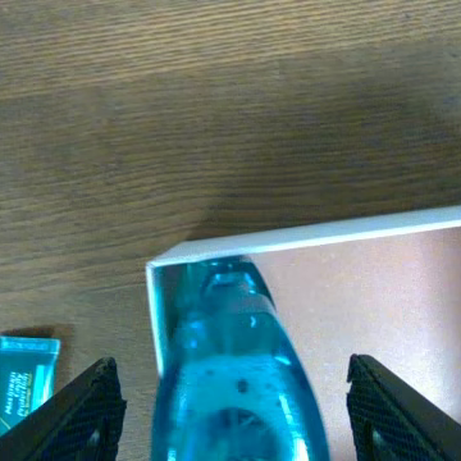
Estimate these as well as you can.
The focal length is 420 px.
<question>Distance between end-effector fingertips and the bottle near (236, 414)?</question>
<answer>About 2.0 centimeters.</answer>
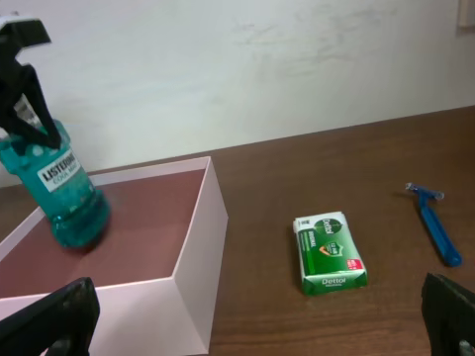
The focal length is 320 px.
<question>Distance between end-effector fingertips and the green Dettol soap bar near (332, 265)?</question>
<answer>About 21.2 centimeters.</answer>
